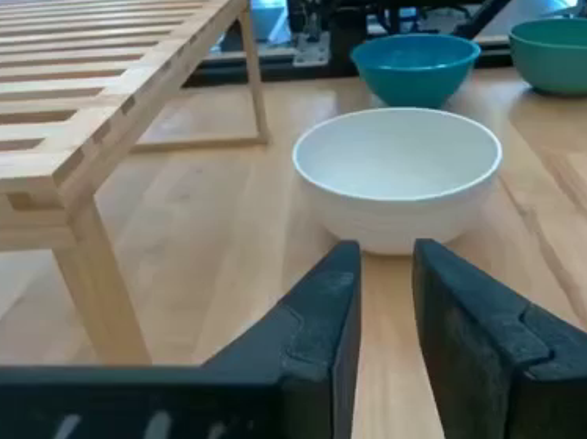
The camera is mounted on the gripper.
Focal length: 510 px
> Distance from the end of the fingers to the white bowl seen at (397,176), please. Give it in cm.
~33 centimetres.
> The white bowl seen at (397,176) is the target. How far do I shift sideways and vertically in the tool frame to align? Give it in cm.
3 centimetres to the right; 9 centimetres down.
